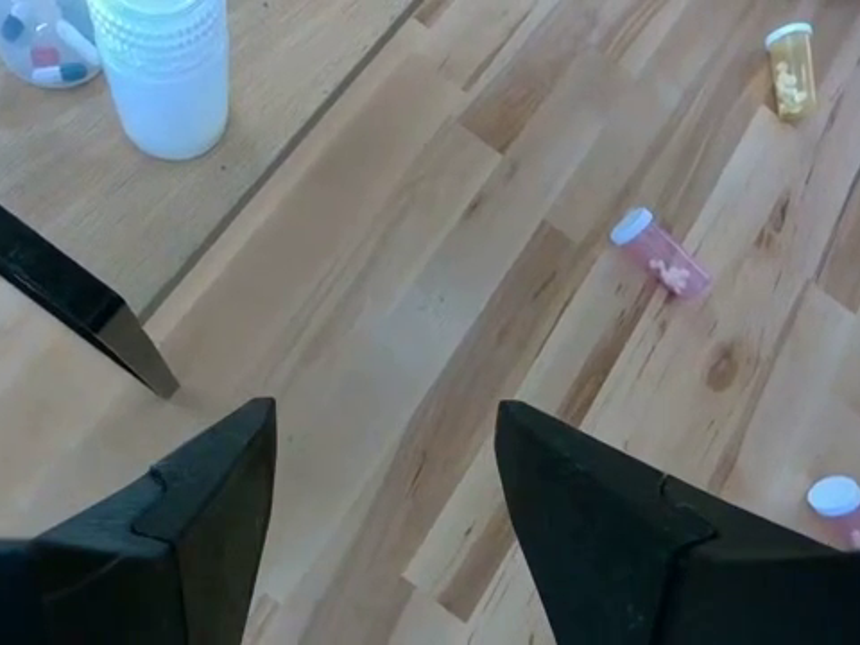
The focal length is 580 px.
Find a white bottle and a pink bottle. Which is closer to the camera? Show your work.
White bottle: pixel (163, 36), depth ~ 13.1 cm
Pink bottle: pixel (640, 239), depth ~ 36.9 cm
Comparison: 13.1 < 36.9
Closer to the camera: white bottle
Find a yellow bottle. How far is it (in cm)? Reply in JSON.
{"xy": [789, 42], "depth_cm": 42.1}
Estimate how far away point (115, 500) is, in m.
0.067
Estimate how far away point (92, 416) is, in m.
0.303
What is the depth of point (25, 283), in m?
0.138
